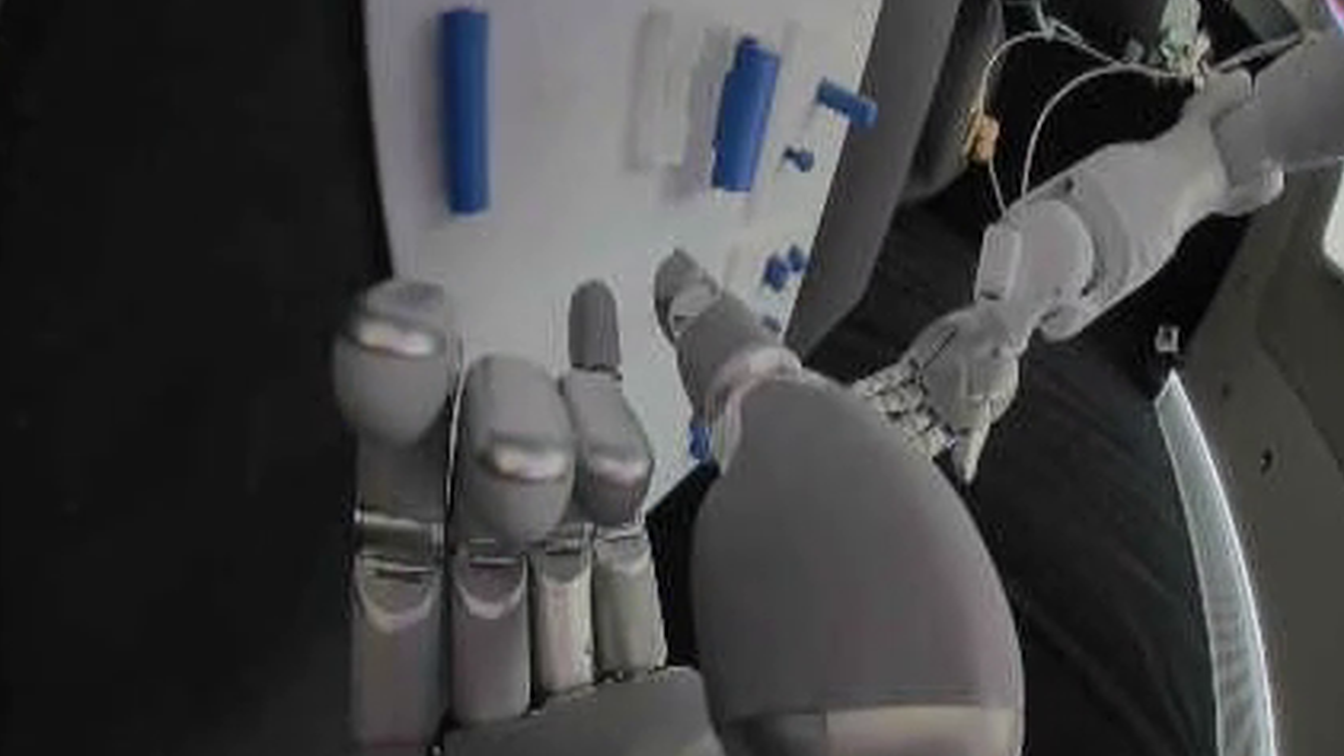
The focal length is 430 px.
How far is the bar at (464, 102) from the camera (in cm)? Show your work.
Physical size ≈ 5.0 cm
Endpoints: (463, 10), (467, 215)
Apparent size = √((467 − 463)² + (215 − 10)²) = 205 px
Depth = focal length × physical size ÷ apparent size = 430 × 5.0 ÷ 205 = 10.5 cm
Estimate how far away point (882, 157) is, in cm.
48.0
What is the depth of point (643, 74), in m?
0.16
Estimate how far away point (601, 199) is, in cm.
17.7
